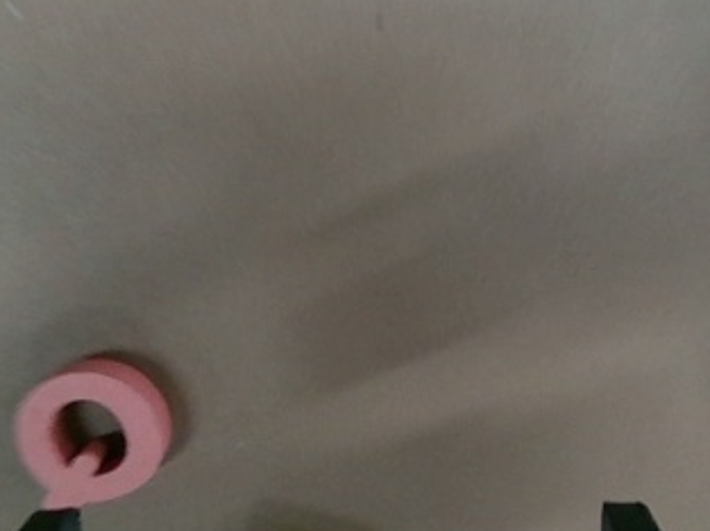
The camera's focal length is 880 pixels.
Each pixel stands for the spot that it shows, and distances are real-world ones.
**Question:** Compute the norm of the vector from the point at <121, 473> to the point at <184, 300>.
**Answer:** 4.1 cm

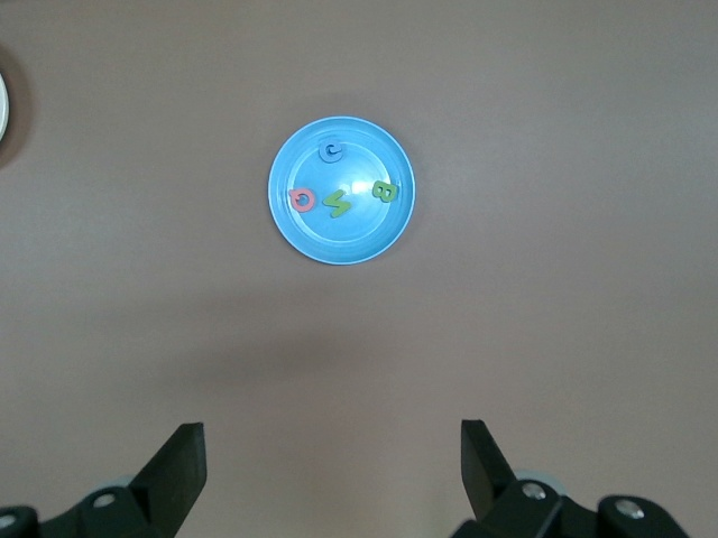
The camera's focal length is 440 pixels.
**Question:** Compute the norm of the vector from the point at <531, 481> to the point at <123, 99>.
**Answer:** 68.1 cm

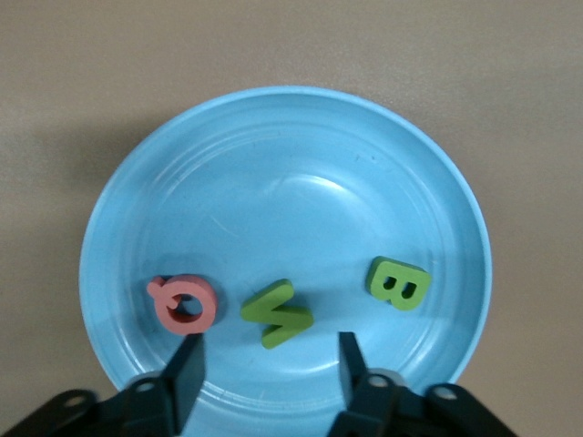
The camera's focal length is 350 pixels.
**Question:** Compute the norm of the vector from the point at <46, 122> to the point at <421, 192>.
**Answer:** 18.9 cm

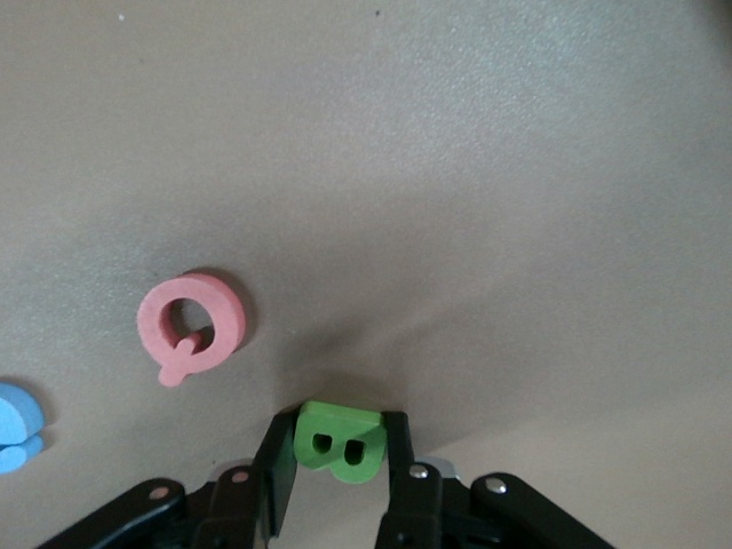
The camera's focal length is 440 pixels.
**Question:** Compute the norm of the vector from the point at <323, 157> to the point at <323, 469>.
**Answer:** 10.6 cm

